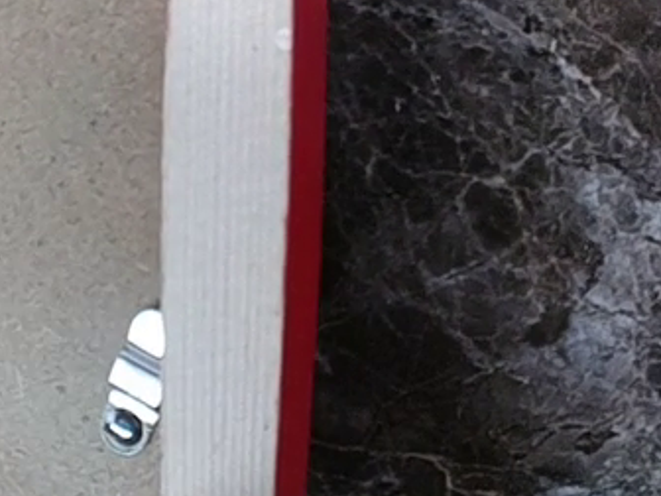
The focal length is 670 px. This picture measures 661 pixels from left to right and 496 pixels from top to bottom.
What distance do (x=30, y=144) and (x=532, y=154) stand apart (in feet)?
0.276

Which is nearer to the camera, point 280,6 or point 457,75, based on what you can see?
point 280,6

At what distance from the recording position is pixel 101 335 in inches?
4.37

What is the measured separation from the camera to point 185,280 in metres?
0.083

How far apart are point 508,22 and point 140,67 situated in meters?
0.060

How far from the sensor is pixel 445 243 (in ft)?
0.351

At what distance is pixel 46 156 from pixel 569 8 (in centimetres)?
9.1

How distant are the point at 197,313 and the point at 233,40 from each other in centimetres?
3.4

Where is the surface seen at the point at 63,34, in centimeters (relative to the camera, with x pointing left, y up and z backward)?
(4.5, 3.7, -10.5)

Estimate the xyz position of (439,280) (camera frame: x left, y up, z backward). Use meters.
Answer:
(-0.018, -0.005, -0.108)

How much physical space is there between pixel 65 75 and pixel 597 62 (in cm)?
8.8

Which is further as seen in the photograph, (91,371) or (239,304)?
(91,371)

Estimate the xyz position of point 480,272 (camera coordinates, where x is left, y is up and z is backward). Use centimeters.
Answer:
(-2.4, -0.4, -10.7)

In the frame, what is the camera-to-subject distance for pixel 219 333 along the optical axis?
8.3 cm

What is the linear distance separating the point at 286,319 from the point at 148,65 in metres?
0.050

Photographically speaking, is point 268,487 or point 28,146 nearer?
point 268,487

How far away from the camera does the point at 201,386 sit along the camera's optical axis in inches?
3.31

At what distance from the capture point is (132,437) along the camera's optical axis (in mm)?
112

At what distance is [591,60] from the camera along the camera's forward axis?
0.100m

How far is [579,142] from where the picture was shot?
0.334ft

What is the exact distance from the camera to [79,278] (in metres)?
0.110
